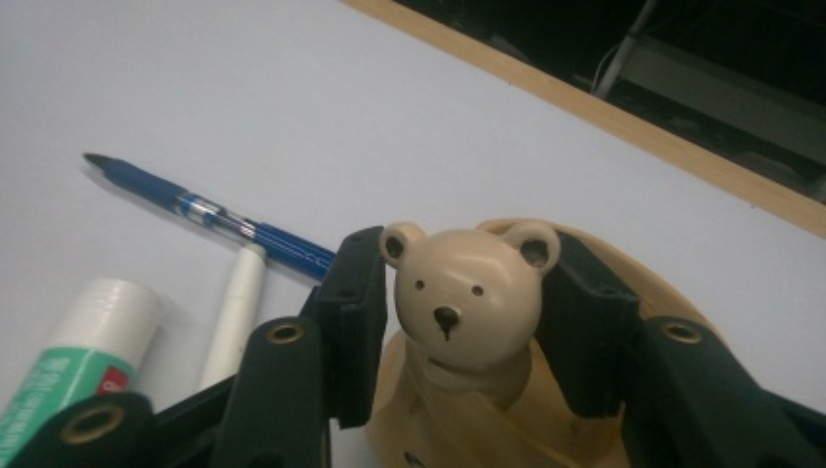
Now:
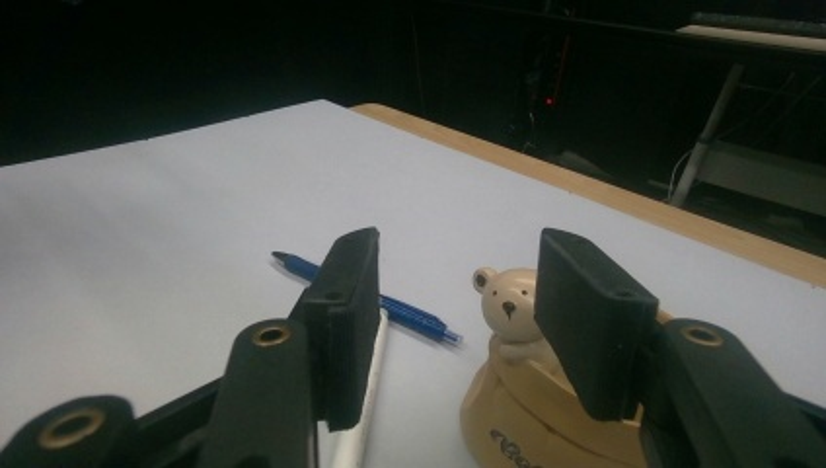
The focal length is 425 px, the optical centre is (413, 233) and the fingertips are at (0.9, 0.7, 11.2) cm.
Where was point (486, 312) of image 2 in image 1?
[401, 312]
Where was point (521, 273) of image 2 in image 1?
[465, 242]
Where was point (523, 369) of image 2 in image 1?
[460, 400]
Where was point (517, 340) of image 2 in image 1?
[457, 365]
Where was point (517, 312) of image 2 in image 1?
[461, 329]
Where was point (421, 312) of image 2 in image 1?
[313, 249]
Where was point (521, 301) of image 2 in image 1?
[469, 307]
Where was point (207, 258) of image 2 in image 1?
out of view
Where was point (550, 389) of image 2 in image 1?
[493, 431]
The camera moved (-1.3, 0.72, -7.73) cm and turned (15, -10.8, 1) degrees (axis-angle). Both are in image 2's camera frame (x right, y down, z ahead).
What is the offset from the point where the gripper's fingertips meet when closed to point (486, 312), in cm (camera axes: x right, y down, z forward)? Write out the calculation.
In image 1: (401, 312)
Lens distortion: small
With the camera's turn undone = (401, 312) rotated by (-15, 10.8, -1) degrees = (487, 438)
Disparity in y = 438 - 312 = 126 px
Pixels from centre = 438 - 233 = 205 px
Depth = (focal length * move down - pixels from centre * move ahead) / disparity = (425 * 0.72 - 205 * (-7.73)) / 126 = (306 - (-1584.65)) / 126 = 1890.65 / 126 = 15.0 cm
Right of the camera = (x - centre x) * depth / focal length = (486 - 413) * 15.0 / 425 = 2.6 cm
Down from the camera = (y - centre y) * depth / focal length = (312 - 233) * 15.0 / 425 = 2.8 cm
Offset = (right, down, depth) - fingertips = (2.6, 2.8, 15.0) - (0.9, 0.7, 11.2) = (1.7, 2.1, 3.8) cm
Between the fingers? no
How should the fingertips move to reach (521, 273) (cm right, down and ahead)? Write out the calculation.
In image 1: (465, 242)
Lens distortion: small
With the camera's turn undone = (465, 242) rotated by (-15, 10.8, -1) degrees = (555, 358)
Disparity in y = 358 - 273 = 85 px
Pixels from centre = 358 - 233 = 125 px
Depth = (focal length * move down - pixels from centre * move ahead) / disparity = (425 * 0.72 - 125 * (-7.73)) / 85 = (306 - (-966.25)) / 85 = 1272.25 / 85 = 15.0 cm
Right of the camera = (x - centre x) * depth / focal length = (521 - 413) * 15.0 / 425 = 3.8 cm
Down from the camera = (y - centre y) * depth / focal length = (273 - 233) * 15.0 / 425 = 1.4 cm
Offset = (right, down, depth) - fingertips = (3.8, 1.4, 15.0) - (0.9, 0.7, 11.2) = (2.9, 0.7, 3.8) cm
Between the fingers? no
